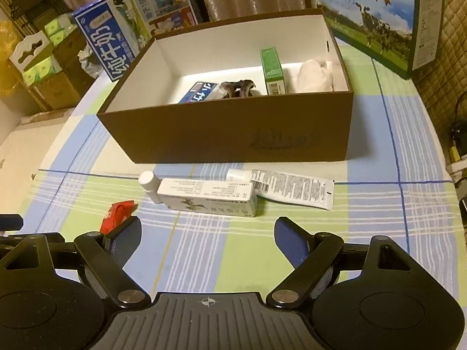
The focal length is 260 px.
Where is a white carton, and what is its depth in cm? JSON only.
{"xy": [208, 197], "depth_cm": 31.5}
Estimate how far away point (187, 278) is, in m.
0.29
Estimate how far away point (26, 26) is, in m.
1.33
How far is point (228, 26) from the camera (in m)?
0.45
